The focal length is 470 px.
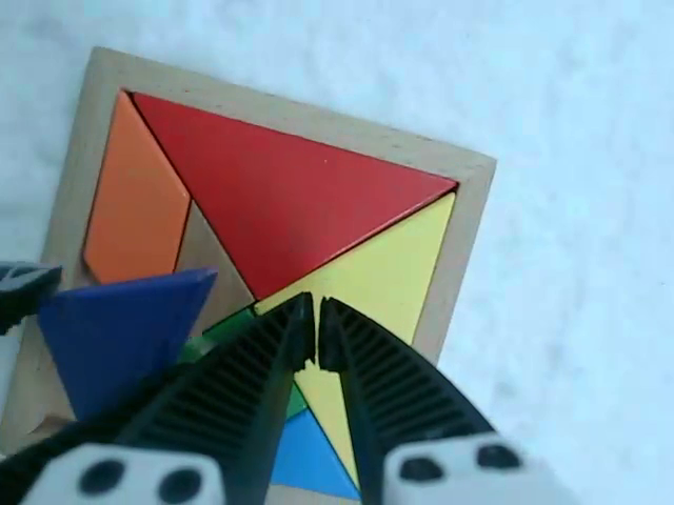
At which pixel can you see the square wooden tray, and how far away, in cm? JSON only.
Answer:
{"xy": [463, 264], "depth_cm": 14.2}

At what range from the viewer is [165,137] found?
134mm

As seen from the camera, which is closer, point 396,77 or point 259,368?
point 259,368

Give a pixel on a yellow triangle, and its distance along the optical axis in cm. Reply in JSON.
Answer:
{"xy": [378, 273], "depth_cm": 13.9}

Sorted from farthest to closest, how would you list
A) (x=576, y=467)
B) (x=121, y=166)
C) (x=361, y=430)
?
(x=576, y=467)
(x=121, y=166)
(x=361, y=430)

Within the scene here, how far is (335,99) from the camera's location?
5.67 inches

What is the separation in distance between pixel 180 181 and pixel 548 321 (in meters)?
0.12

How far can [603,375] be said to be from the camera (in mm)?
154

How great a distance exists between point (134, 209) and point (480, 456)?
11.0cm

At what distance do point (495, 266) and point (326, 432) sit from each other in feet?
0.24

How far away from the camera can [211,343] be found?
139 mm

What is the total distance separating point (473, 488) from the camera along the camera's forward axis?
0.07 m

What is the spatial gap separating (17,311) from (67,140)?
6.0 cm

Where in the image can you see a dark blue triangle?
(117, 325)

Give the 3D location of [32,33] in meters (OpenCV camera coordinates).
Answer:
(-0.091, -0.063, 0.136)

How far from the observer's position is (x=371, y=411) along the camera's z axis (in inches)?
3.44

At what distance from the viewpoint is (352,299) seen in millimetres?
139

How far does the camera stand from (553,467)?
15.4cm

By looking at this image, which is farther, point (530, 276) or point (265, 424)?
point (530, 276)

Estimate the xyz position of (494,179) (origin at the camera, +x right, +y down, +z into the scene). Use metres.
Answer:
(0.046, -0.023, 0.149)
